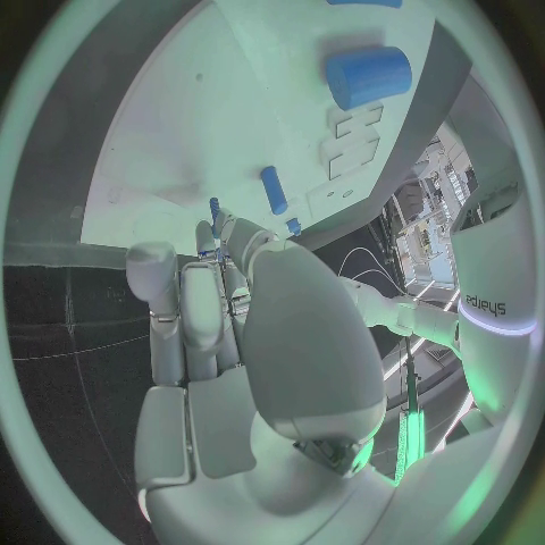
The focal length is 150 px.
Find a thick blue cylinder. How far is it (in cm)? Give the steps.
Location: (277, 199)
Opposite edges: (267, 168), (281, 213)
Apparent size = √((281 - 267)² + (213 - 168)²) = 47 px
Real size ≈ 4.5 cm
Depth = focal length × real size / apparent size = 150 × 4.5 / 47 = 14.4 cm
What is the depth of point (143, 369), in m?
0.497
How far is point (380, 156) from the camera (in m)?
0.182
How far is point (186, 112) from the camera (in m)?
0.075
